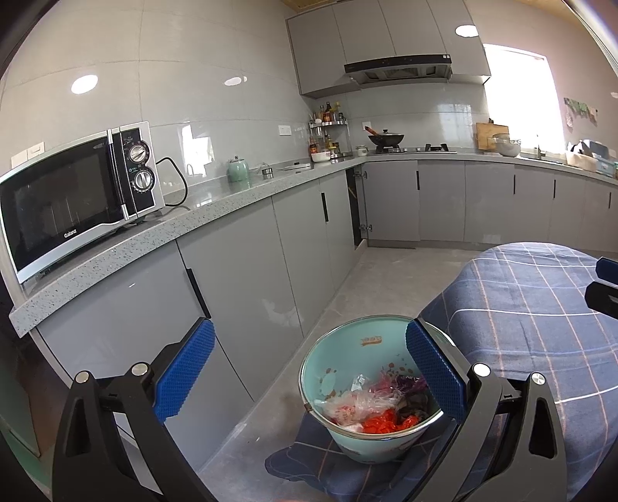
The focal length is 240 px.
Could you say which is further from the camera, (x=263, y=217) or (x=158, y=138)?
(x=158, y=138)

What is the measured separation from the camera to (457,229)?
5.425ft

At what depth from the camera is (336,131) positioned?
7.438 ft

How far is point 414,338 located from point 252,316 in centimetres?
71.2

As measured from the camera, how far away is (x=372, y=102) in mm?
1977

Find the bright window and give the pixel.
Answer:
(517, 100)

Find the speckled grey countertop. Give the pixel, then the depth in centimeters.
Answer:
(216, 209), 56.8 centimeters

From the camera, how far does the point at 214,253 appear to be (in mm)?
600

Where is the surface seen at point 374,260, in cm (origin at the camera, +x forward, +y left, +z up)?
(183.7, -51.0, -5.1)

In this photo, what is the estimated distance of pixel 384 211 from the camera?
1.88m

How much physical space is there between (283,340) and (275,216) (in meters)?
0.49

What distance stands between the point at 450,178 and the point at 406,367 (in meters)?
1.64

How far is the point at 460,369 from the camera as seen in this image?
0.07 metres

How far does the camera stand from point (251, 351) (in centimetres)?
75.2

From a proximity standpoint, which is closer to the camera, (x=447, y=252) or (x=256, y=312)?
(x=256, y=312)

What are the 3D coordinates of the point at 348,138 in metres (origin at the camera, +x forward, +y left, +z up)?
(2.250, -0.407, 1.205)

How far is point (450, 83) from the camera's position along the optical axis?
1.53m

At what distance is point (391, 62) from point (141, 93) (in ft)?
5.82

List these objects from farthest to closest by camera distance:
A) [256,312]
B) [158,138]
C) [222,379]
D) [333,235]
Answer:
1. [333,235]
2. [158,138]
3. [256,312]
4. [222,379]
